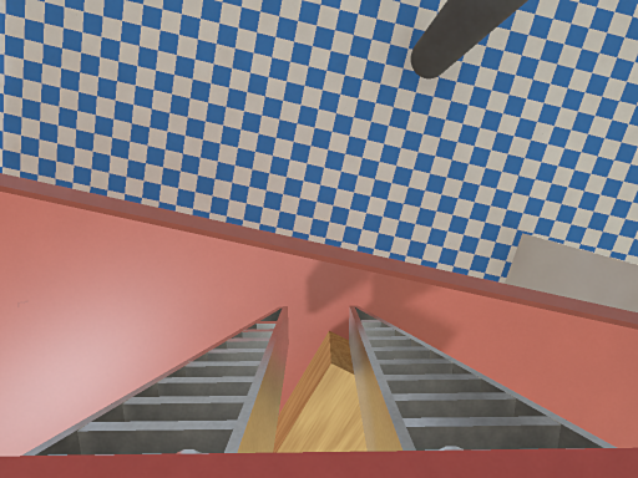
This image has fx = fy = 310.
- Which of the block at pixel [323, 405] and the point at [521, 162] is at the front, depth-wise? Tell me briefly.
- The block at pixel [323, 405] is the nearer one.
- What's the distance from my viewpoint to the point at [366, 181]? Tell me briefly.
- 75.7 centimeters.
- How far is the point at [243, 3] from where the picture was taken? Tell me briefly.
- It's roughly 68.1 centimeters from the lens.
